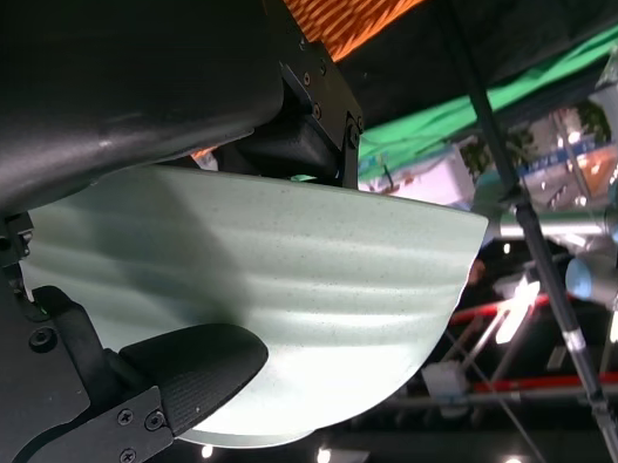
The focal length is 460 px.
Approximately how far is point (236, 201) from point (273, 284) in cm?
2.2

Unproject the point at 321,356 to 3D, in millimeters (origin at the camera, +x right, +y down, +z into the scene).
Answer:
(3, 32, 118)

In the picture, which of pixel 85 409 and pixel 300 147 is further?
pixel 300 147

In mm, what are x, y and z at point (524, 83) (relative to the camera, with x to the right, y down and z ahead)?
(320, -219, 694)

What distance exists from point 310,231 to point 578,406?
14.675ft

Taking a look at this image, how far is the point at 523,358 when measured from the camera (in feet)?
14.884

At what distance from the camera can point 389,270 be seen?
0.110 meters

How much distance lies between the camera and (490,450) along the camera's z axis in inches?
139.53

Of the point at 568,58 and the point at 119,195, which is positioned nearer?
the point at 119,195

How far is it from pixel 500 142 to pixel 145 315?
660 mm

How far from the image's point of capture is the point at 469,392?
436.7 cm

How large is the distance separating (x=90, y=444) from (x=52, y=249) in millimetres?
50

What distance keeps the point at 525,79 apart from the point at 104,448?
0.742m

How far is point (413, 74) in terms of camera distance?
0.727 meters

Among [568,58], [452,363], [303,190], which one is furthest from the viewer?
[452,363]

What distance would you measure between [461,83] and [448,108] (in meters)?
0.051

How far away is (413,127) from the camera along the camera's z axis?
0.794 m

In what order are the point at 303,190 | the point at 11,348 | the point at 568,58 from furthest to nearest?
1. the point at 568,58
2. the point at 303,190
3. the point at 11,348

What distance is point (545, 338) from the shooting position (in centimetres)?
463.0

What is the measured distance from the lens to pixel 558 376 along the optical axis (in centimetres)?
405.8

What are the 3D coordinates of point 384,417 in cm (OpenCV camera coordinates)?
(74.1, 184.6, 453.9)

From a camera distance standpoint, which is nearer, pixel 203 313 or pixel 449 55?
pixel 203 313

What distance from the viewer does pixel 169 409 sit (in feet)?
0.257
